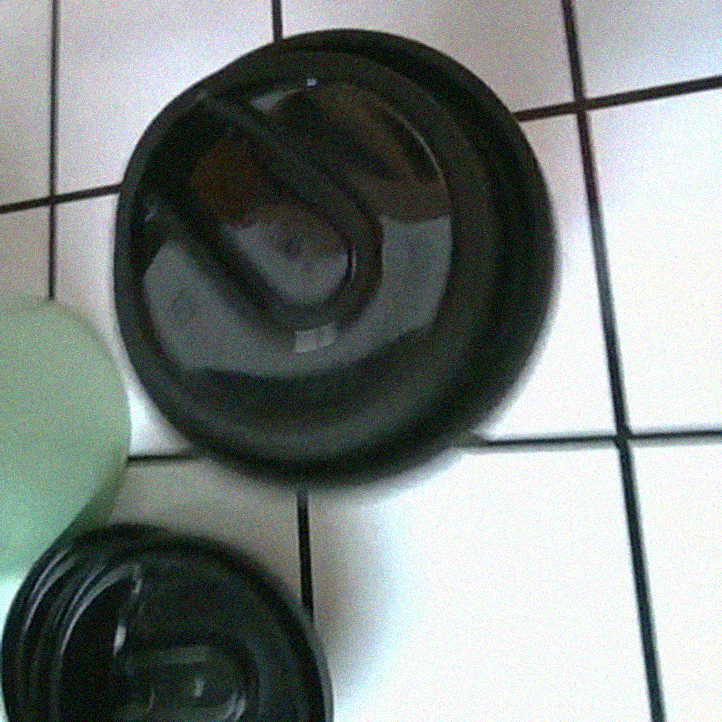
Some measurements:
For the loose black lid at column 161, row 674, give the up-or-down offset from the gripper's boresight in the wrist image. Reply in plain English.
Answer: It's 5.8 inches down.
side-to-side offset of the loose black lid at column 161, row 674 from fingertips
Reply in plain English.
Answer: 2.0 inches left, approximately.
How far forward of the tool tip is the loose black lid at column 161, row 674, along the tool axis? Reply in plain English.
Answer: 3.5 inches forward.
